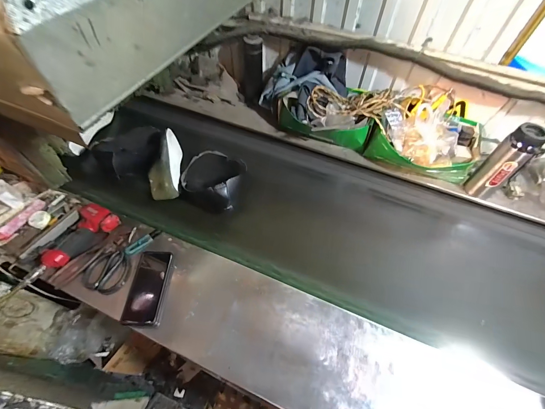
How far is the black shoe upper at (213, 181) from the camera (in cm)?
82.0
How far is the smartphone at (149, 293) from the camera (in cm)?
60.6
